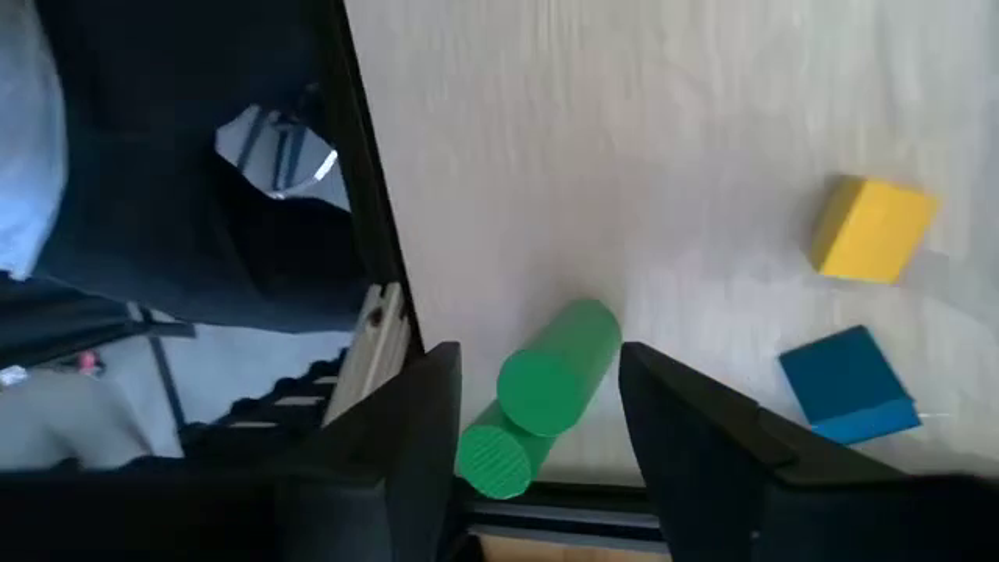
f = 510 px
(1) hand left of the blue cube at pixel [846, 383]?
Solution: yes
(2) Is advancing the gripper 4 centimetres too little to take its fingertips up to the blue cube at pixel [846, 383]?
Solution: yes
(3) Which side should the gripper move toward to increase its distance from the yellow cube at pixel [871, 230]?
Solution: left
